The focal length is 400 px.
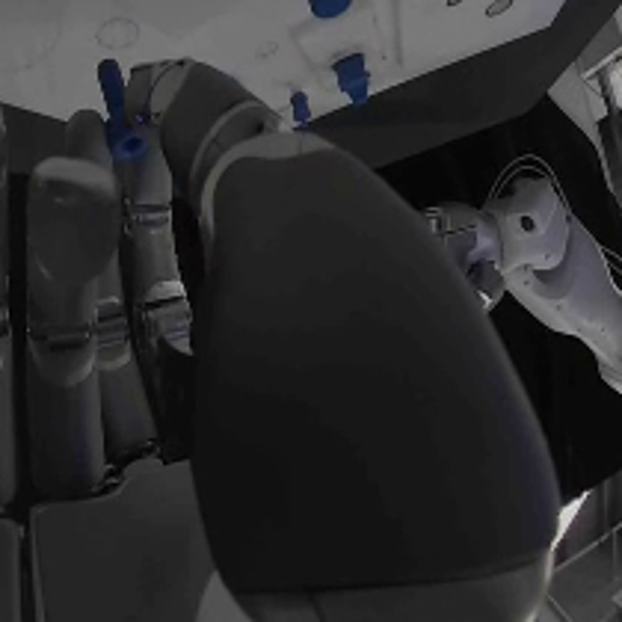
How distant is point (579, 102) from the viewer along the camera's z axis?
1382 millimetres

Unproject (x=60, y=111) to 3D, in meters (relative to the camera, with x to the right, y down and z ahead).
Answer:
(-0.153, -0.096, 0.200)

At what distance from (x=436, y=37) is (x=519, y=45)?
156mm

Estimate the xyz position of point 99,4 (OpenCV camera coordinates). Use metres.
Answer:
(-0.091, -0.107, 0.136)

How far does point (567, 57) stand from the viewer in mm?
441

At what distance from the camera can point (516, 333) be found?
1399 mm

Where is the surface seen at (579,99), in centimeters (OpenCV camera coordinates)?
(113.7, -62.7, 138.2)

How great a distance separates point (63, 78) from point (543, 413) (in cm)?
165.7

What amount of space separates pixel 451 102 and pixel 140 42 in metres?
0.44

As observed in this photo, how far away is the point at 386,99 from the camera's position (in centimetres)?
41.1

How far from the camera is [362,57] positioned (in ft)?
0.88

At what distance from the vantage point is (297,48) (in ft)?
0.79

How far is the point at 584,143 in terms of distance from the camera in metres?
1.31

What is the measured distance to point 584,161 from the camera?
1309 mm

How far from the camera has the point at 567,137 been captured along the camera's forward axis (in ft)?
4.31
